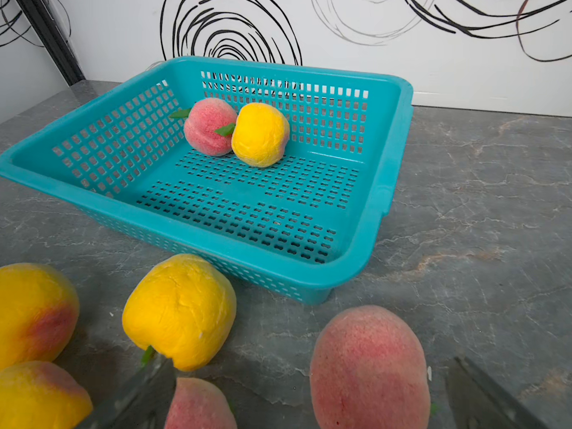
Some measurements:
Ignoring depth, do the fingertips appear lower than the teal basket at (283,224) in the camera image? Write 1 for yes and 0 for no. 1
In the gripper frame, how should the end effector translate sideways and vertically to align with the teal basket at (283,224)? 37 mm to the left; 99 mm down
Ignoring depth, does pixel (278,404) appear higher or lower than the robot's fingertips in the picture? lower
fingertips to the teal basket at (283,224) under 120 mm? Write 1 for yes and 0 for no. 0
